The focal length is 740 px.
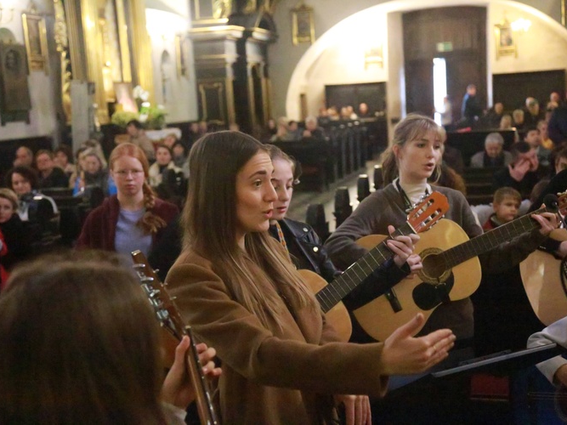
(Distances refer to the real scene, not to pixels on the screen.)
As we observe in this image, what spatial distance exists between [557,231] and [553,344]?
2.99 feet

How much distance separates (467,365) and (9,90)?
35.1 feet

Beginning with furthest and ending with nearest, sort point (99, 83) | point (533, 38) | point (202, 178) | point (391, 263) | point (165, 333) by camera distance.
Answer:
point (533, 38), point (99, 83), point (391, 263), point (202, 178), point (165, 333)

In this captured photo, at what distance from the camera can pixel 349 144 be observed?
50.6 ft

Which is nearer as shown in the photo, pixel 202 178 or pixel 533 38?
pixel 202 178

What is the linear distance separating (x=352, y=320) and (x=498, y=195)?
165 centimetres

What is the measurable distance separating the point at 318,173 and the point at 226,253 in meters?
11.3

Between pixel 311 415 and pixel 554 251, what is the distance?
1548 millimetres

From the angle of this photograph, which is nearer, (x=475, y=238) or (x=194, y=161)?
(x=194, y=161)

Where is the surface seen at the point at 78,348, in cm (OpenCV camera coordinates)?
(-27, 18, 98)

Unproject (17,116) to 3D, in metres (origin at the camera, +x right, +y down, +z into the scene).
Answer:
(-4.18, -1.52, 11.78)

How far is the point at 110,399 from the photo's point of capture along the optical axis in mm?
996

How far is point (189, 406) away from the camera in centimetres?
303

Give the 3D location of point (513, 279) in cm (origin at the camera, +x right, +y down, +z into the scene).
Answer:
(122, 35, 393)

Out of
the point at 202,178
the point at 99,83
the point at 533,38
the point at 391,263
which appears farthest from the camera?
the point at 533,38

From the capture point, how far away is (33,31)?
471 inches

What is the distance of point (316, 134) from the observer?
45.3 feet

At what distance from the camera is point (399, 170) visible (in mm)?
3153

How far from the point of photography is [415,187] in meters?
3.10

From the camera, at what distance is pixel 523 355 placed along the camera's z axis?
83.7 inches

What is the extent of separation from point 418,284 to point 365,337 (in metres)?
0.44

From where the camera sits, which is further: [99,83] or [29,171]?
[99,83]

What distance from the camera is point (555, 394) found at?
2139 mm
